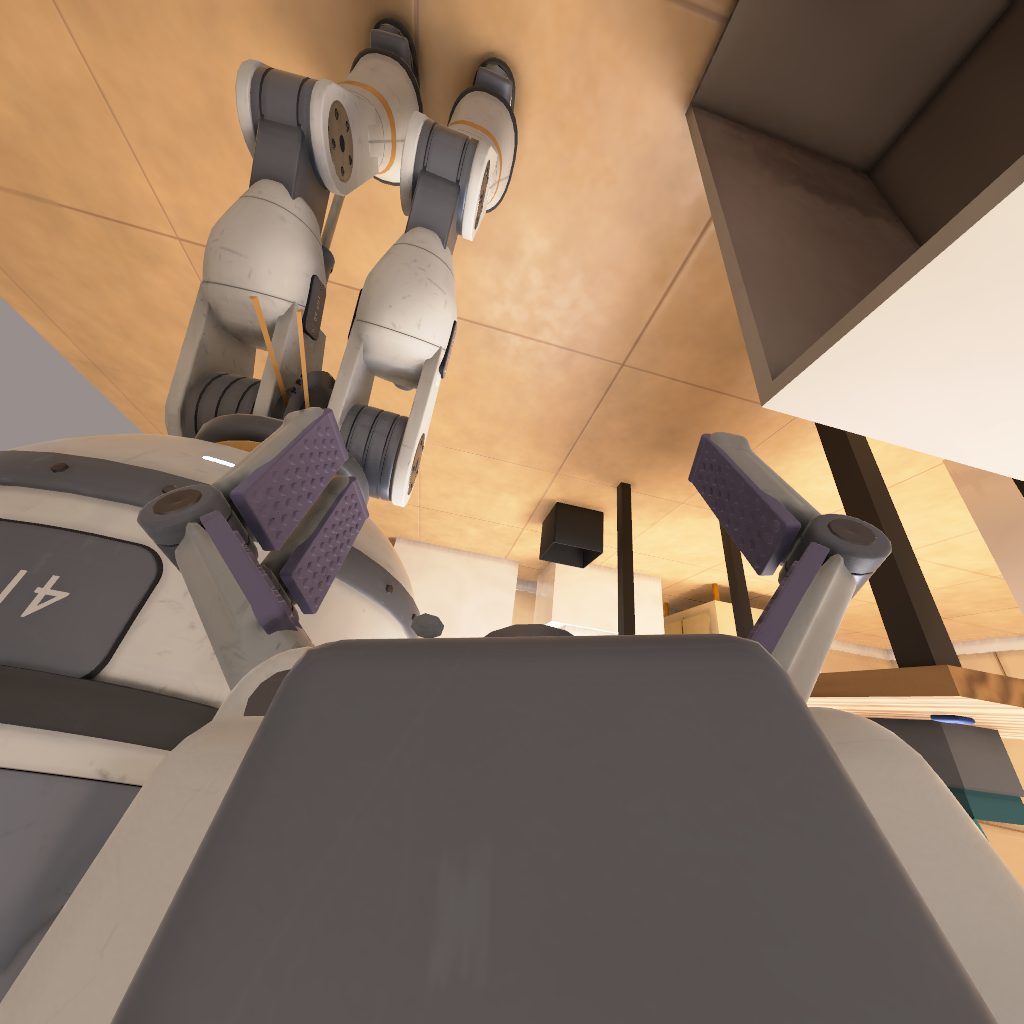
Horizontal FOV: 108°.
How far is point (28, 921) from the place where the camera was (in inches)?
5.24

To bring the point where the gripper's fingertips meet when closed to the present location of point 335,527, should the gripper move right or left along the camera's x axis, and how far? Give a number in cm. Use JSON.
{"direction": "left", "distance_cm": 6.0}

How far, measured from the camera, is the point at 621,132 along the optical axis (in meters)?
0.665

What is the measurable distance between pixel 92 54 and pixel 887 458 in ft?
7.344

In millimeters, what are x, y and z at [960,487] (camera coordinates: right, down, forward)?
(1376, -75, 1138)

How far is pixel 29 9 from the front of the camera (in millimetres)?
625

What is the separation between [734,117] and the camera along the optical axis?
2.041 ft

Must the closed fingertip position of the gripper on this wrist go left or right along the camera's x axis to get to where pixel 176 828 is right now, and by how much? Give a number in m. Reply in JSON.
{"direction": "left", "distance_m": 0.033}

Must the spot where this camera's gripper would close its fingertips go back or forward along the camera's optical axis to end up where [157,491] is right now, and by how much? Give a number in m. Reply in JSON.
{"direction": "forward", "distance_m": 0.067}

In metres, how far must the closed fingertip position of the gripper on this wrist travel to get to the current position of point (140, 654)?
0.194

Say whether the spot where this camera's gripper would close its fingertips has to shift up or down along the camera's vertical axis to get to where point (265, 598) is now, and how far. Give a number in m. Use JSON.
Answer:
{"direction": "down", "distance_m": 0.032}

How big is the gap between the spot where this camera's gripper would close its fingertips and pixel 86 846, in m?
0.231

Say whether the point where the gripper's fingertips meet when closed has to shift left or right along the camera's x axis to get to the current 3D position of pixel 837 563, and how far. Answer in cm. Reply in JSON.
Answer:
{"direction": "right", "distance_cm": 6.4}

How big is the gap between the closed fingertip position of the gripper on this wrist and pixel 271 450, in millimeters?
75

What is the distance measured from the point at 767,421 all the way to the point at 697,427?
0.207 metres

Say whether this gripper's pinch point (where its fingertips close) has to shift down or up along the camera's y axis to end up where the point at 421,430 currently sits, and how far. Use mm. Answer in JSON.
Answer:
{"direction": "up", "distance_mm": 72}

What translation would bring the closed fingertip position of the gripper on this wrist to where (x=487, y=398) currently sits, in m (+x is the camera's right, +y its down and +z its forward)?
(-0.088, -0.373, 1.145)

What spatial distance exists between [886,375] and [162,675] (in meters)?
0.484

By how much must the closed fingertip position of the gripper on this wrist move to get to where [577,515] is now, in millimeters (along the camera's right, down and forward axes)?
(316, 35, 1677)

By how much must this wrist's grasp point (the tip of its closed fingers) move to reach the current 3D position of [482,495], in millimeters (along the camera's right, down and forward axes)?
(-152, -65, 1731)
